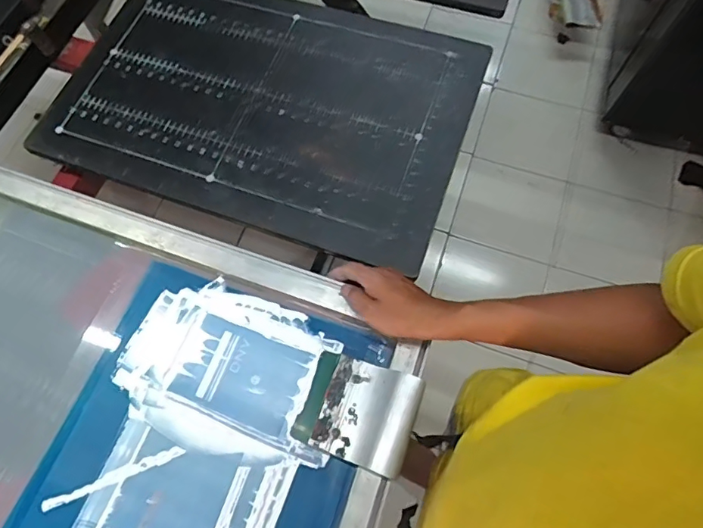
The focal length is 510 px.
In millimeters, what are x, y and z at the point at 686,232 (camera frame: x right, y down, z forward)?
(857, -84, 1382)

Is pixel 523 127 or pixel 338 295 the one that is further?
pixel 523 127

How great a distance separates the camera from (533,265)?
1476 millimetres

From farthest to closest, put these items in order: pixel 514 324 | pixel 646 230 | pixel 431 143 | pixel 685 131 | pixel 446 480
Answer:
pixel 685 131, pixel 646 230, pixel 431 143, pixel 514 324, pixel 446 480

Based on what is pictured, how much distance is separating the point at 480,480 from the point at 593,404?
0.333 ft

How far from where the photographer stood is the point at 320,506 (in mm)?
530

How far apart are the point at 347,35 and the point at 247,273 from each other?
41.3 cm

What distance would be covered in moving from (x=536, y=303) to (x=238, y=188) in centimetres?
39.6

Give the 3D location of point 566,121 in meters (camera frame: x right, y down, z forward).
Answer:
(0.638, -0.427, 1.565)

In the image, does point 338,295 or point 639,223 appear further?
point 639,223

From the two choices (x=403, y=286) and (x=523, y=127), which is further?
(x=523, y=127)

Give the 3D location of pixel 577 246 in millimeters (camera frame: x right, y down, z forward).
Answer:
(603, -48, 1419)

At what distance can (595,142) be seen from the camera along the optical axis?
1.557 meters

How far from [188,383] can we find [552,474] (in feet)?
1.302

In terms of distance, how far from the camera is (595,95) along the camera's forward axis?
5.113 ft

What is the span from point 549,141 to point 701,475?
146.0 cm

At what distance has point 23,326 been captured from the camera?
0.577 metres

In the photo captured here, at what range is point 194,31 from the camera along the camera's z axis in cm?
78.2

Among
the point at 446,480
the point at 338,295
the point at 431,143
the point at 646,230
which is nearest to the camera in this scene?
the point at 446,480

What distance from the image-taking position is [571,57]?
1.681m

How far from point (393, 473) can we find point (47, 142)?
2.092 ft

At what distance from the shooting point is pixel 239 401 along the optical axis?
0.570 metres

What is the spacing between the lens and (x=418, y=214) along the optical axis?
0.656m
